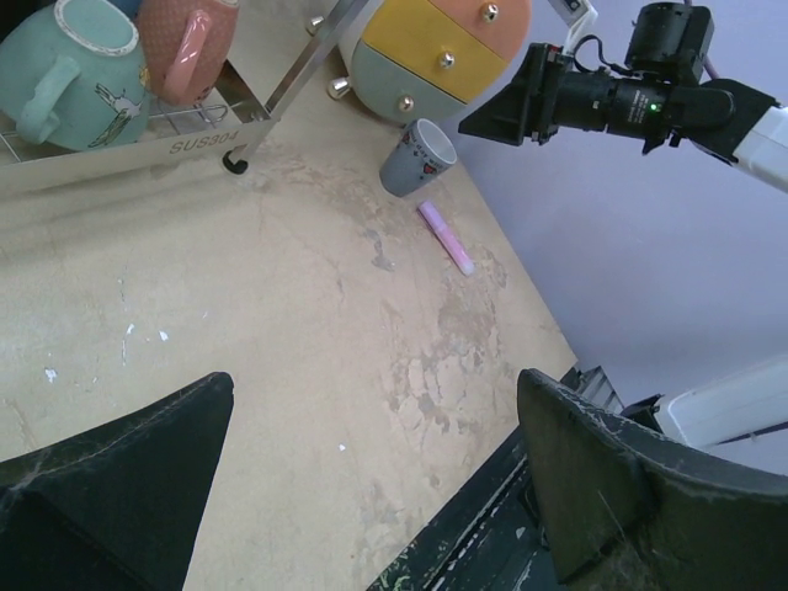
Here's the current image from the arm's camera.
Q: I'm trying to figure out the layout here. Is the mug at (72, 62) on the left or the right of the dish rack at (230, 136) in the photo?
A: Left.
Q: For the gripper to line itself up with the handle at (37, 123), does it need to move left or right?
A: Left.
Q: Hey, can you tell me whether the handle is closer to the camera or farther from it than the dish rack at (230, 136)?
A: Closer.
